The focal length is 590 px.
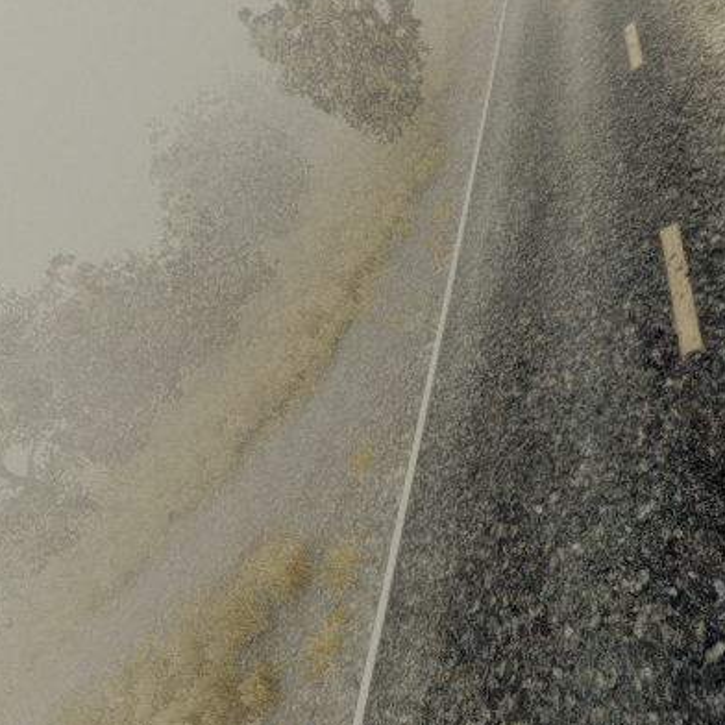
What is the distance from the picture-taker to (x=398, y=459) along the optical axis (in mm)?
7707

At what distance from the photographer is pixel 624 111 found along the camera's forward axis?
681 centimetres

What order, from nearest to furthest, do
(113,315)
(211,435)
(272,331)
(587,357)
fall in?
(587,357)
(211,435)
(272,331)
(113,315)

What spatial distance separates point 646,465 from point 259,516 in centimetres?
831

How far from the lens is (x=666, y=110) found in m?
6.04

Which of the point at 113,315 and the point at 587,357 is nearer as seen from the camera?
the point at 587,357

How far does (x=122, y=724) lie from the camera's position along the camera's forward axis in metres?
10.7

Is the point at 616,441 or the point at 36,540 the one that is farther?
the point at 36,540

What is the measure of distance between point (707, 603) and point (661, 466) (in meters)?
0.92

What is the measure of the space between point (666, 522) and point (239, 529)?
30.3 feet

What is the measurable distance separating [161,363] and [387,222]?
36.4 feet

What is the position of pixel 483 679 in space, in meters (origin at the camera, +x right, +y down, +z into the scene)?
(0.90, 2.23, 4.56)

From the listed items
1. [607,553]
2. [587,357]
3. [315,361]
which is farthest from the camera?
[315,361]

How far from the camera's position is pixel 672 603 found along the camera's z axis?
11.6 ft

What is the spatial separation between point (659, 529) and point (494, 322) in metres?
3.55

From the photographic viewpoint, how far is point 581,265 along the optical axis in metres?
5.98

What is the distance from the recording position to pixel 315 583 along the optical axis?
26.0 feet

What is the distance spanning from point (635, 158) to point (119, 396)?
20441 millimetres

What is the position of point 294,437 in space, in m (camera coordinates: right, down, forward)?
(-1.23, 1.35, 12.01)

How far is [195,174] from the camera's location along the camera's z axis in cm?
2486

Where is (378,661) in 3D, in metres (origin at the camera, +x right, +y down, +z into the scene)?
(0.19, 2.64, 5.83)

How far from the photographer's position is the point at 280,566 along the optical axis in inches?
320

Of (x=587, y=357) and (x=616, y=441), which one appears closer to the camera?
(x=616, y=441)
